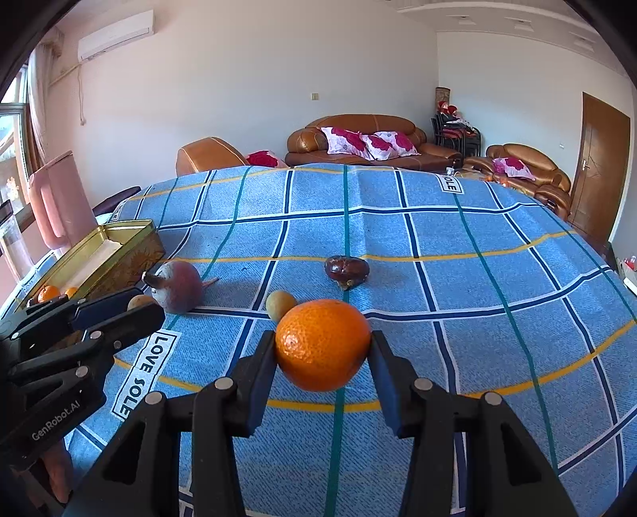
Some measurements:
> Please tell me the depth of the spot at [434, 368] as seen from the camera. I need it in millimetres. A rough figure will do.
around 147 millimeters
> Of the two, the spot at [483, 433] and the spot at [140, 221], which one is farther back?
the spot at [140, 221]
> Tell me the distance between the camera and the spot at [297, 254]. I need it in millimetres. A rough figure will do.
around 262 millimeters
> Tell me the distance between the camera and the spot at [419, 104]. I need it in millimetres. A rough figure will do.
around 2898 millimeters
